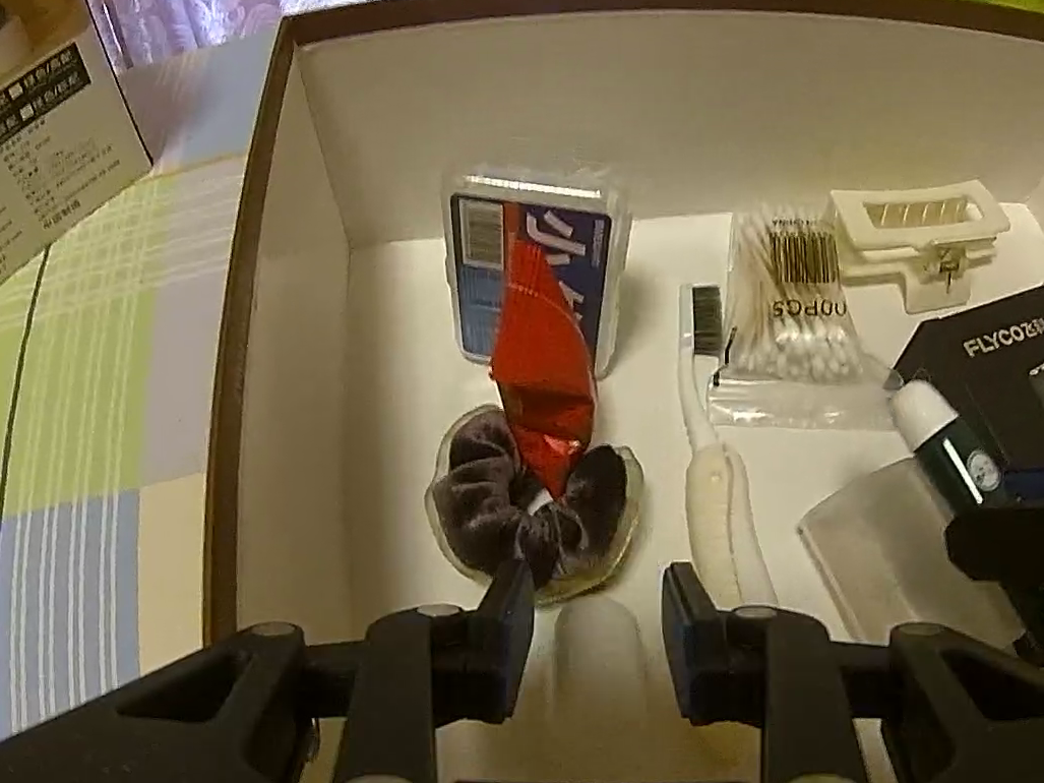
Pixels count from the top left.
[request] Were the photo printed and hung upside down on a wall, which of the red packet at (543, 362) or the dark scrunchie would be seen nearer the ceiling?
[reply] the dark scrunchie
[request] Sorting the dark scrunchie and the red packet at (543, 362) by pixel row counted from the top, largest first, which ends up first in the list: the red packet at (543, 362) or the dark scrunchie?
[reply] the dark scrunchie
